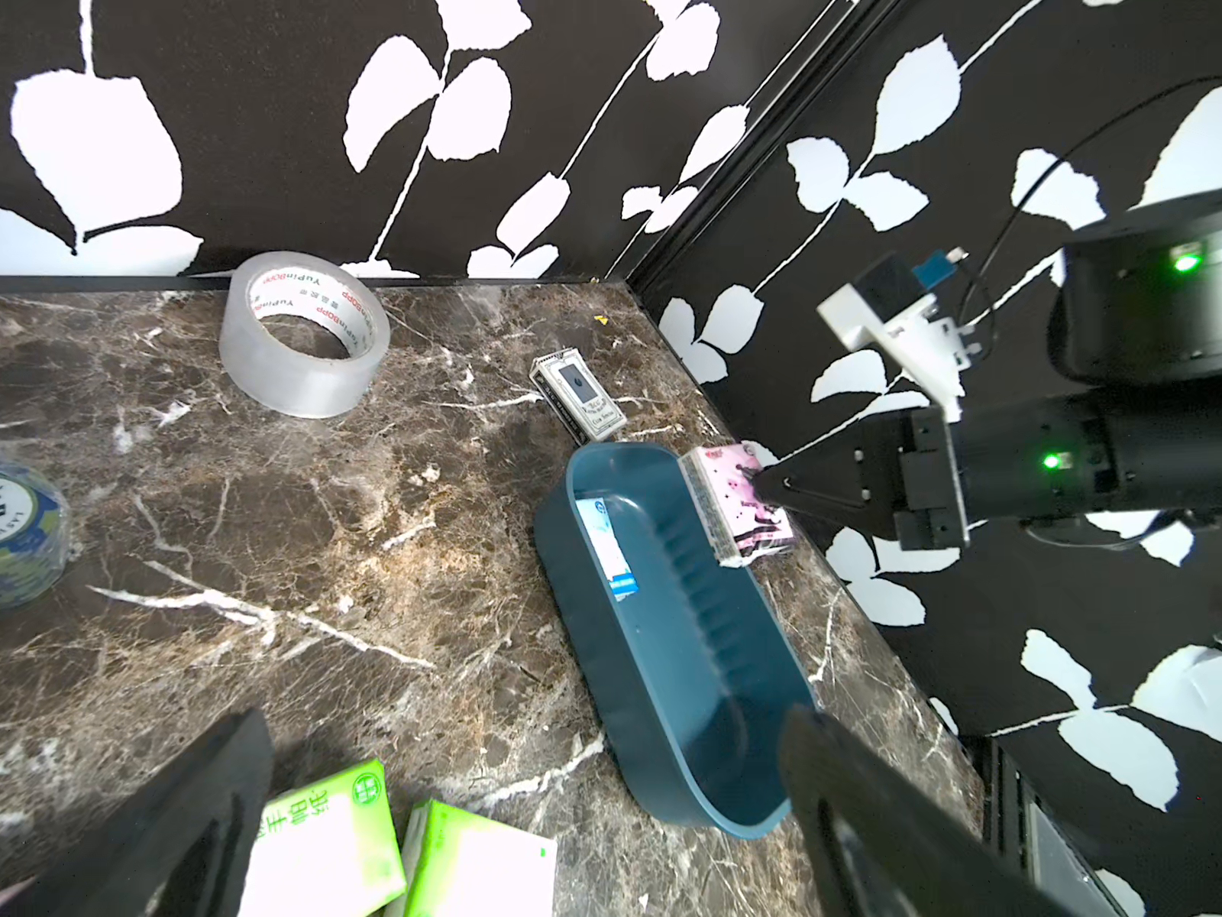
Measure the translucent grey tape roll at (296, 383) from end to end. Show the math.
Actual size ≈ 10.6 cm
Edges: (277, 409), (326, 262)
Size in pixels = √((326 − 277)² + (409 − 262)²) = 155 px
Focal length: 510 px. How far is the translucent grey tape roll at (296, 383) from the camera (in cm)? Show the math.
Depth = focal length × actual size ÷ size in pixels = 510 × 10.6 ÷ 155 = 34.9 cm
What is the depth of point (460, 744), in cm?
28.9
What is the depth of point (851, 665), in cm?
56.2
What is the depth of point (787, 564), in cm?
59.8
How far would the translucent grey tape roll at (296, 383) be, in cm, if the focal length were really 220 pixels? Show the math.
Depth = focal length × actual size ÷ size in pixels = 220 × 10.6 ÷ 155 = 15.0 cm
